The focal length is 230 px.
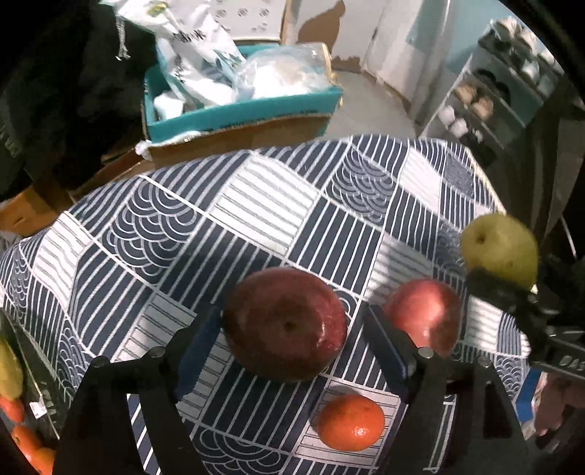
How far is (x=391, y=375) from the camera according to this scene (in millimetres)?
71

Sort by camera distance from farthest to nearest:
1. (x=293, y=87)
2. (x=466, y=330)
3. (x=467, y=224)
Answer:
(x=293, y=87) > (x=467, y=224) > (x=466, y=330)

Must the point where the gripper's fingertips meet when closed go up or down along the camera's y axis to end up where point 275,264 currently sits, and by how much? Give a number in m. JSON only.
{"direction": "up", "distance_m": 0.020}

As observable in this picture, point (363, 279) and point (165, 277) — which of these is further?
point (363, 279)

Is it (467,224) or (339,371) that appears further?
(467,224)

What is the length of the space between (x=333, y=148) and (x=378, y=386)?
0.230 meters

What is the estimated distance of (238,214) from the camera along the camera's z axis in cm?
18.2

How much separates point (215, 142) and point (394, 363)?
36.8 cm

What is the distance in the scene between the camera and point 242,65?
293mm

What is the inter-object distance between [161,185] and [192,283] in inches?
3.58

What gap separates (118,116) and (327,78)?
0.447 meters

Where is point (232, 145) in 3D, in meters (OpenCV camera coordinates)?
(-0.101, -0.173, 0.349)

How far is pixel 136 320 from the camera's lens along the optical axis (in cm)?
12.9

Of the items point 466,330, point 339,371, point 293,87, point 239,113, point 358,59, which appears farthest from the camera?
point 358,59

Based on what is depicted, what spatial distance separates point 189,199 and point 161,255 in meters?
0.052

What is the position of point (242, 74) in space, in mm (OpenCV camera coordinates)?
(-85, -303, 303)

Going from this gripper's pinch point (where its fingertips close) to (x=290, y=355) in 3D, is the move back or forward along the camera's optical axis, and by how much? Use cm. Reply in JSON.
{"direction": "back", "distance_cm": 3.0}

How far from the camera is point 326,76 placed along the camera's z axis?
0.310 metres

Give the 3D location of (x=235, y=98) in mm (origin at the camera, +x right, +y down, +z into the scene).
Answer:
(-98, -260, 324)

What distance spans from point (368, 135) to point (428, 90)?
4.061 feet

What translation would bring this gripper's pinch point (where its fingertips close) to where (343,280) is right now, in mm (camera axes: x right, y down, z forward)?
(46, -6, 58)

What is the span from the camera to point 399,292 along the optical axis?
14.4 centimetres

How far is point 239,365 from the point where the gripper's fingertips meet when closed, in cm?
6.4

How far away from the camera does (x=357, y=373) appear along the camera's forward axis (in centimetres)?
15.6

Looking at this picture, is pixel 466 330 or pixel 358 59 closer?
pixel 466 330

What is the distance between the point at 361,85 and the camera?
119.4cm

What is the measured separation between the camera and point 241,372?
0.457 ft
